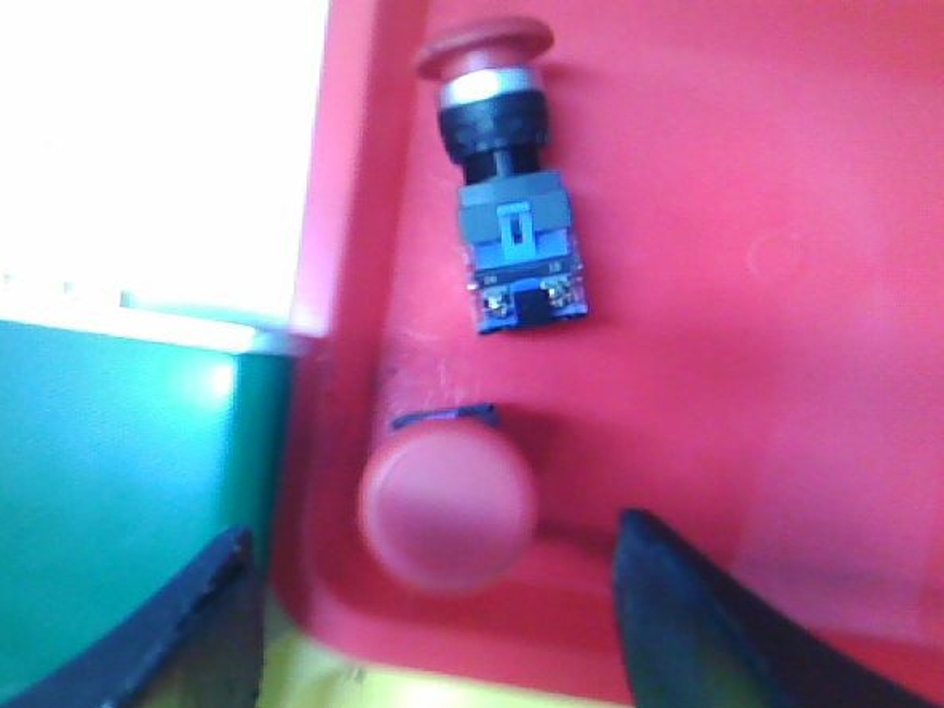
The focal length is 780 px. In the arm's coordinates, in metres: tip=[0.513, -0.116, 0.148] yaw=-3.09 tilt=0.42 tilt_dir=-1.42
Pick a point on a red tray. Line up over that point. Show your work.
Red tray: pixel (746, 387)
Going straight down, the gripper lands at: (456, 532)
Error right in the image ≈ 0.086 m
Error up in the image ≈ 0.031 m
Image right, in the arm's axes = (cos(yaw), sin(yaw)) = (cos(-3.09), sin(-3.09)) = (-0.999, -0.052)
Image up, in the arm's axes = (-sin(yaw), cos(yaw)) = (0.052, -0.999)
Move = error right * image right + error up * image up = 0.086 * (-0.999, -0.052) + 0.031 * (0.052, -0.999) = (-0.084, -0.035) m
New position = tip + move = (0.513, -0.116) + (-0.084, -0.035) = (0.429, -0.151) m
Length of the move = sqrt((-0.084)^2 + (-0.035)^2) = 0.091 m
Lined up already (within 0.02 m)? 0.091 >= 0.02, so no
